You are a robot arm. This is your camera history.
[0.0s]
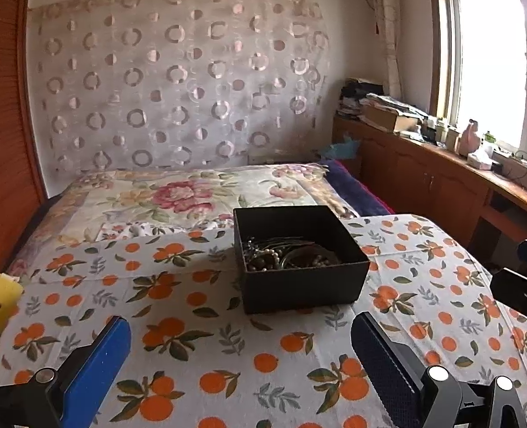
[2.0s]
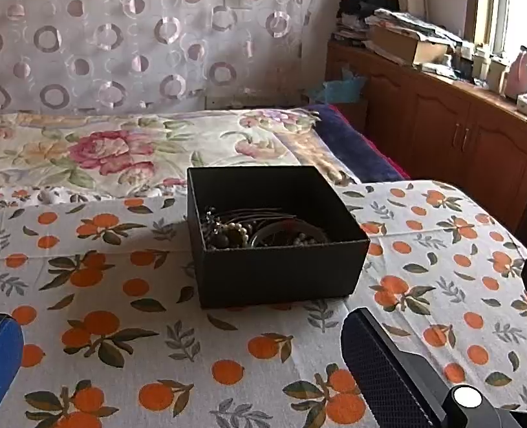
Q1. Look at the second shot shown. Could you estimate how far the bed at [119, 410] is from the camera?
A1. About 0.21 meters

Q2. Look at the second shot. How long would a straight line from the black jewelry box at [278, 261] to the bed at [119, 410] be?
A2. About 0.15 meters

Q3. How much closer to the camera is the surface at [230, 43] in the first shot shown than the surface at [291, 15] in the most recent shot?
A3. 0.30 meters

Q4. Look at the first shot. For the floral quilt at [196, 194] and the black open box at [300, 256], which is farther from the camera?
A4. The floral quilt

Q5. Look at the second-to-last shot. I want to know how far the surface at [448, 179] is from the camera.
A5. About 1.24 meters

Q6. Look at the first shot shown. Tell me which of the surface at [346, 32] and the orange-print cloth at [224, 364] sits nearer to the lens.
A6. The orange-print cloth at [224, 364]

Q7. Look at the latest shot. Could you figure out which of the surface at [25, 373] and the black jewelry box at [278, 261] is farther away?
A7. The black jewelry box at [278, 261]

